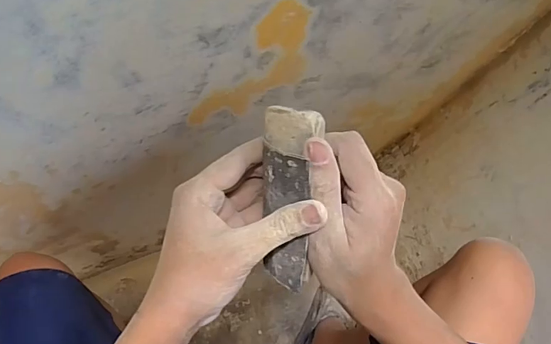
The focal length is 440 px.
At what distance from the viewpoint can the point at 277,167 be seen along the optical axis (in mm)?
283

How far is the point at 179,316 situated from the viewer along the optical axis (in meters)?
0.27

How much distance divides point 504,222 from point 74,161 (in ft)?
1.88

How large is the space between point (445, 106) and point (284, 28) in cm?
44.8

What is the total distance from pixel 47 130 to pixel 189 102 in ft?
0.36

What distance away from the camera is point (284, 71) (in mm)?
351

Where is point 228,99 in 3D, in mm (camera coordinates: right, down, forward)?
(-38, -61, 361)

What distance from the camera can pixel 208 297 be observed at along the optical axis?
27.0cm

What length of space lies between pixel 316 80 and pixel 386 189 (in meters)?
0.15

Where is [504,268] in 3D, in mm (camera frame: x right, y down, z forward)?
(233, 85, 388)

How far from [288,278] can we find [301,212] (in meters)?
0.07

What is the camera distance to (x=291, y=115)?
0.28 m

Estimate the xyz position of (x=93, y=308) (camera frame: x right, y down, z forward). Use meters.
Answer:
(-0.170, 0.126, 0.370)

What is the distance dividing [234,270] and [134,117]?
139 millimetres

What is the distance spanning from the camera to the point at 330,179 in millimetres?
272

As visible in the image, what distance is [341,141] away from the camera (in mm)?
280

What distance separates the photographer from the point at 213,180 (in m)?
0.30

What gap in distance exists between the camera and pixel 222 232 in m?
0.28
